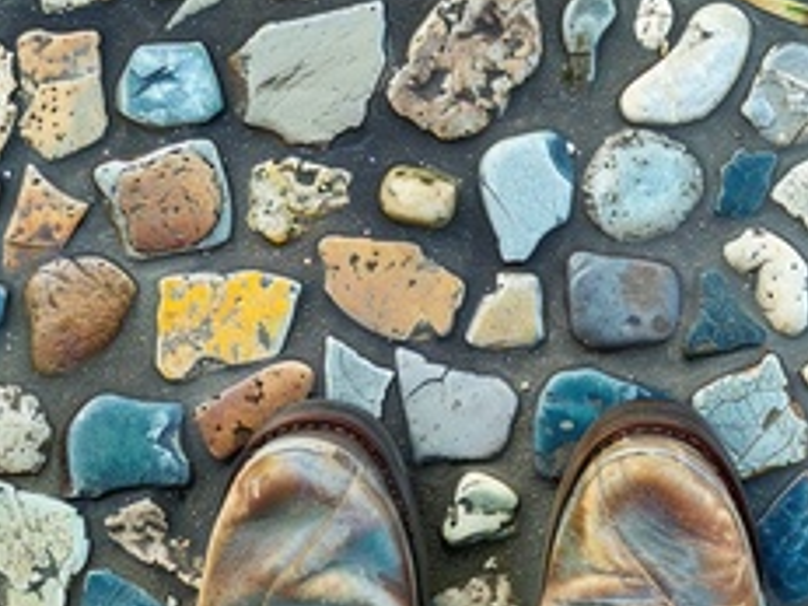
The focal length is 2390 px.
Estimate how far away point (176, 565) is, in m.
1.158
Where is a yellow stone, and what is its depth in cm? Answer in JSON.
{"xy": [222, 320], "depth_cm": 115.6}
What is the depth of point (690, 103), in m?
1.145
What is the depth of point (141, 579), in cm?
115.9
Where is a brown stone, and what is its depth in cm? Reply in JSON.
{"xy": [250, 404], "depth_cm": 115.4}
